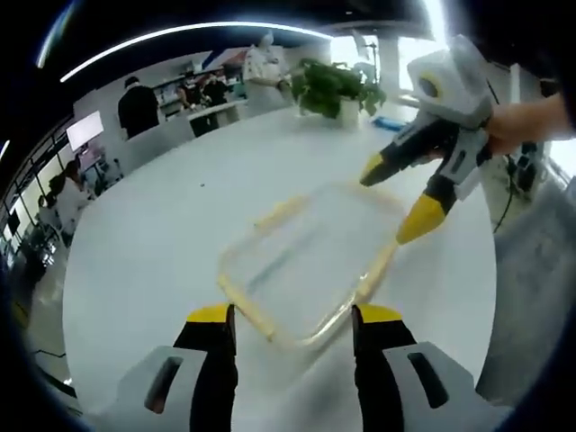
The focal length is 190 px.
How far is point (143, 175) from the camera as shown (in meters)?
0.575

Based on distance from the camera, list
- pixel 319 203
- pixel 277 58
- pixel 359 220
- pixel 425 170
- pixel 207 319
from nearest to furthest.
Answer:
pixel 207 319 < pixel 359 220 < pixel 319 203 < pixel 425 170 < pixel 277 58

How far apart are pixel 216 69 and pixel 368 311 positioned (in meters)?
3.843

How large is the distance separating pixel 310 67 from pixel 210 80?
118.87 inches

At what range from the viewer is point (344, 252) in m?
0.226

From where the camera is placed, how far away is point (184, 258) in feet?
0.794

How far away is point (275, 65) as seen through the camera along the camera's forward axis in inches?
43.39

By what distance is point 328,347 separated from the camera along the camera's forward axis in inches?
5.63

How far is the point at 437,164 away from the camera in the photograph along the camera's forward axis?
39.6 cm

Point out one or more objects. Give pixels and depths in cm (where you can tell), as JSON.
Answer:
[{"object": "clear plastic container", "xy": [306, 261]}, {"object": "white table", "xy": [162, 243], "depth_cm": 27.1}, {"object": "potted plant", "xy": [337, 85], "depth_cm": 53.4}]

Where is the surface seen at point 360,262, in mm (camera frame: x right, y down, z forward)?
(79, 52, 212)

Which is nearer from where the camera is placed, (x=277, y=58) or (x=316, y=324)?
(x=316, y=324)

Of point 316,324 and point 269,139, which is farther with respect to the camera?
point 269,139

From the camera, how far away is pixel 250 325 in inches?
6.55

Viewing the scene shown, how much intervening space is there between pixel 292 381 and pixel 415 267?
0.183m

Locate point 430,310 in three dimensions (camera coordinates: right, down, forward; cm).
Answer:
(14.6, 9.8, 14.7)

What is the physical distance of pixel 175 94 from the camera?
2416 millimetres

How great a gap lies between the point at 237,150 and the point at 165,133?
1.632ft
